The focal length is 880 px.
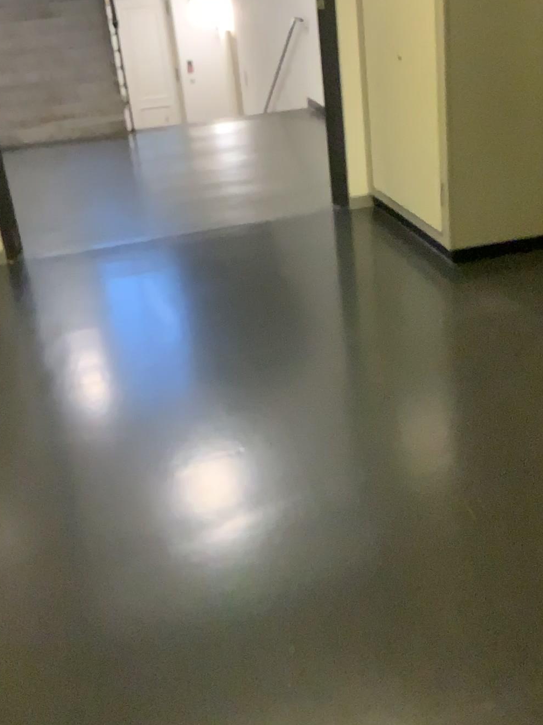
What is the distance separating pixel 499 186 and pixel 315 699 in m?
2.79

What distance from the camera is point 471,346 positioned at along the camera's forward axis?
3389 mm

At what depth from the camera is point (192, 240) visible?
16.3ft

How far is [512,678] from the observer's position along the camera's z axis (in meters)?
1.89

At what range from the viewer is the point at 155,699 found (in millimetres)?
1959

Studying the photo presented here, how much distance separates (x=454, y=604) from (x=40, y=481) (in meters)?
1.37

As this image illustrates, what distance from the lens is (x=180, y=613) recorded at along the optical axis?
2.20 meters

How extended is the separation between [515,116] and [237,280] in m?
1.52

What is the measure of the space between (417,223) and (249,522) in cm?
250

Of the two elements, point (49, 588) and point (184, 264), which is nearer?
point (49, 588)

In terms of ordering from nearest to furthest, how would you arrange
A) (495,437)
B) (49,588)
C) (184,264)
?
(49,588)
(495,437)
(184,264)

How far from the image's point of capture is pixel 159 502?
8.67 feet

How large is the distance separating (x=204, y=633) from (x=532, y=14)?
3.01 m

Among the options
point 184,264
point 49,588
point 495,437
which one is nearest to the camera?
point 49,588

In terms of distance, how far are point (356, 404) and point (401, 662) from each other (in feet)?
3.93

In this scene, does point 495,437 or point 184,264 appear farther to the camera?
point 184,264

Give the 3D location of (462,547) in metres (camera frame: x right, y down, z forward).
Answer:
(0.49, 0.47, 2.29)

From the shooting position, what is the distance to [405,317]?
369 centimetres

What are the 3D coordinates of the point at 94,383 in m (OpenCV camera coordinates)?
(-0.68, 0.08, 3.44)

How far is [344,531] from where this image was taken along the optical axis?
2.41m

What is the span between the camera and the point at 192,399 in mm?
3223

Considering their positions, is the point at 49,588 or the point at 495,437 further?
the point at 495,437

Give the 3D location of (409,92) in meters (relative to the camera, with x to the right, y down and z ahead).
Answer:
(0.68, -1.32, 4.20)
